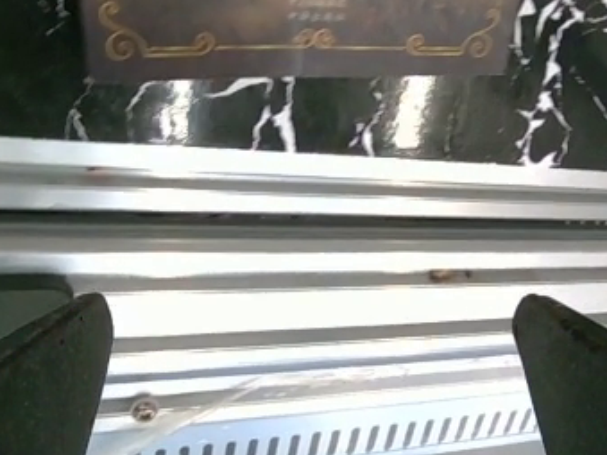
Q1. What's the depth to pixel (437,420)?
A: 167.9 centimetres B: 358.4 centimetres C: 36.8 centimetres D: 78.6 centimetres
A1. C

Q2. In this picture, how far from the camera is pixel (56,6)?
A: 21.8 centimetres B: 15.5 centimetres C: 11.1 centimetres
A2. A

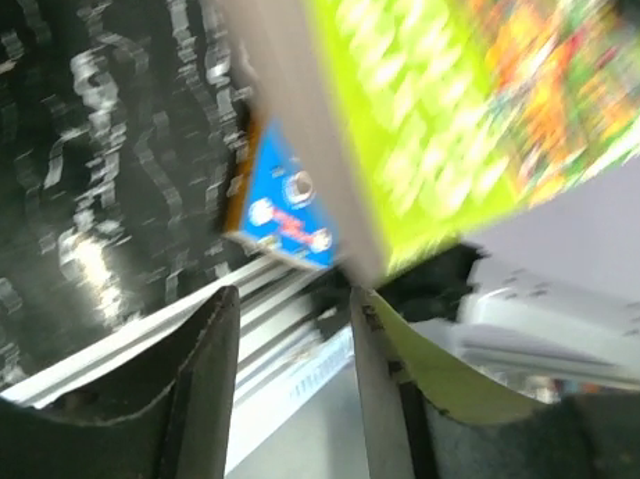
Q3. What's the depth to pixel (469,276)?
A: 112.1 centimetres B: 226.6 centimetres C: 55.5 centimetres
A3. C

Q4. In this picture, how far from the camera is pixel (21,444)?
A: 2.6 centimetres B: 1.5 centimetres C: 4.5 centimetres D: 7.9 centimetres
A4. C

